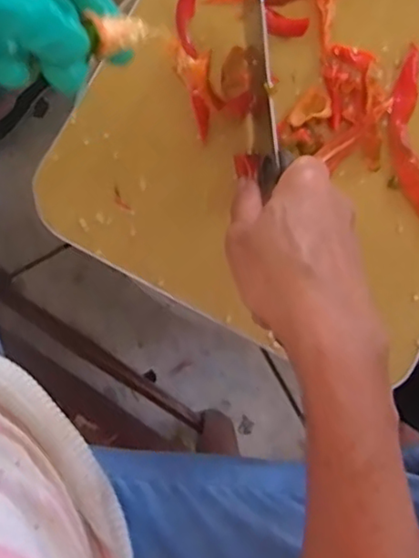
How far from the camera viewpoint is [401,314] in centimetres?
43.0

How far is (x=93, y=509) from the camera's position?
1.205 feet

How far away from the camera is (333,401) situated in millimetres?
278

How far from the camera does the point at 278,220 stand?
1.007ft

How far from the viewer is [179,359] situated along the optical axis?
79.1cm

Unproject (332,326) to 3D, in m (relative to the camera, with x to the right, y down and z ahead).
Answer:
(0.055, 0.019, 0.279)

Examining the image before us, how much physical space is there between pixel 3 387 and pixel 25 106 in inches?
18.53

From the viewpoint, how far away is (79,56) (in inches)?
10.53

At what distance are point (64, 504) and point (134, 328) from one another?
0.443 meters

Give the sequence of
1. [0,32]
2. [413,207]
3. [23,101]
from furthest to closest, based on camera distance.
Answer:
[23,101] > [413,207] > [0,32]

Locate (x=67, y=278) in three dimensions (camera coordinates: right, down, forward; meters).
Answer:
(-0.183, -0.005, 0.802)

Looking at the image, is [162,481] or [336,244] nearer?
[336,244]

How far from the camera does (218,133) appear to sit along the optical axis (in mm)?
428

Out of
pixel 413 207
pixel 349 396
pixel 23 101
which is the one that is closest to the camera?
pixel 349 396

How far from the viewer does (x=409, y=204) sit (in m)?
0.423

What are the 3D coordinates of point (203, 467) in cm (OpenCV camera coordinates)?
(-0.4, 12.4, 44.8)

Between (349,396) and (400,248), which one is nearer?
(349,396)

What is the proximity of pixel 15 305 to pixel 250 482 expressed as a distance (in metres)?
0.446

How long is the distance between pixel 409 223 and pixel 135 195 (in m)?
0.195

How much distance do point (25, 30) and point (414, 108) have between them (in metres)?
0.293

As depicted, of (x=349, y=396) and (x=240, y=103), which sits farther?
(x=240, y=103)

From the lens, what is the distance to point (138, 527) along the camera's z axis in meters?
0.413

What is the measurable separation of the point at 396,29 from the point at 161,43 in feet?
0.573
